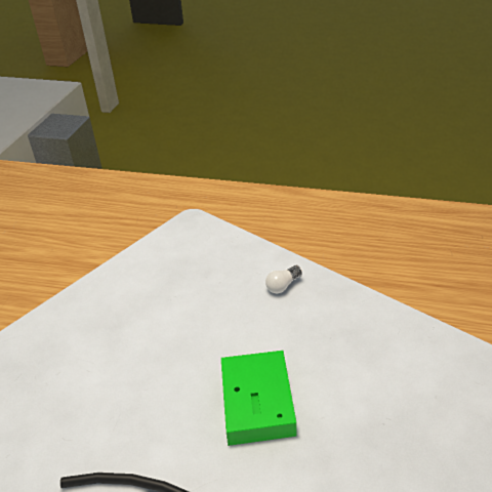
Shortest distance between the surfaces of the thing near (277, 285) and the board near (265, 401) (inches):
2.9
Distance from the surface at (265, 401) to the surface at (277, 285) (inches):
4.7
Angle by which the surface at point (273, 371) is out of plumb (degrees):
90
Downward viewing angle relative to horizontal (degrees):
39
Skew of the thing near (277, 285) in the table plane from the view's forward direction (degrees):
57
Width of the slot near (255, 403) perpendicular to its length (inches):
0.2
